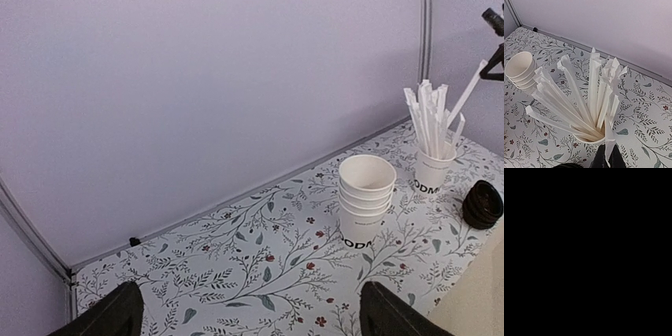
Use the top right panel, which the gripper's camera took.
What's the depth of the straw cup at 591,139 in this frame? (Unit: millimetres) From the lens, the straw cup at 591,139 is about 263 mm away.
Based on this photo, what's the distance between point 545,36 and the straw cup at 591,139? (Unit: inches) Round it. Straight-line distance, point 545,36 to the straw cup at 591,139: 22 in.
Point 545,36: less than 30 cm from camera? no
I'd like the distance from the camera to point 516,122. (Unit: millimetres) From the lens, point 516,122 is about 428 mm away.
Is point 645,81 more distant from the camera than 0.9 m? no
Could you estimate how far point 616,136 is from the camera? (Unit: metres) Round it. The distance between the lens and point 616,136 is 0.35 m.
